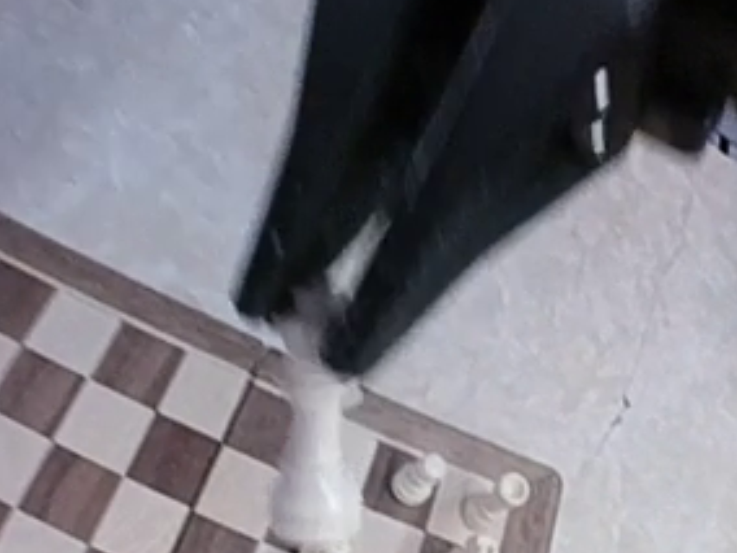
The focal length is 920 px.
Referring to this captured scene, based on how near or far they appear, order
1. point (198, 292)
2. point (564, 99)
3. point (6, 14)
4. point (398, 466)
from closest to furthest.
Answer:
point (564, 99) → point (398, 466) → point (198, 292) → point (6, 14)

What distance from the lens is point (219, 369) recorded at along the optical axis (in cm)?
37.1

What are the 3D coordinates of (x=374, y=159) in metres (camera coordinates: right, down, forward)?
(0.001, -0.019, 0.150)

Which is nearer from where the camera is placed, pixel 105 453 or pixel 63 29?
pixel 105 453

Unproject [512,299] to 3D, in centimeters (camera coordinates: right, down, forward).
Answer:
(7.5, 1.3, 47.8)

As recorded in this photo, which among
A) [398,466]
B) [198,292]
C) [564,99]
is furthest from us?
[198,292]

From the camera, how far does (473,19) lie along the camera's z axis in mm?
144

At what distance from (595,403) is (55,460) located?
0.873 feet

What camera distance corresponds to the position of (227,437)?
35.6 centimetres

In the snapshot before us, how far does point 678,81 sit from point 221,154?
33.4cm

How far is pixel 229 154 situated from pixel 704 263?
296 mm

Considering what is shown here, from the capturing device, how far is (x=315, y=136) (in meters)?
0.14

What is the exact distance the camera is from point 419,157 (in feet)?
0.44

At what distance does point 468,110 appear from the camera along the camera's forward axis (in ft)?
0.44

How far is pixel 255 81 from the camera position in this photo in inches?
19.90

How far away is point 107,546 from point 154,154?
8.31 inches

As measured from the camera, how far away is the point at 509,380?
0.45 metres

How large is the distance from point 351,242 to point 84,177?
0.31 meters

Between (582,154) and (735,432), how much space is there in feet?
1.27

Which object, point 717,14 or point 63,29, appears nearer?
point 717,14

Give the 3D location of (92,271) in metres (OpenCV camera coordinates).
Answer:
(-0.116, -0.001, 0.374)

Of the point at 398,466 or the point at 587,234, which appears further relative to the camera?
the point at 587,234

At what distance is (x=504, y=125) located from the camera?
5.26 inches
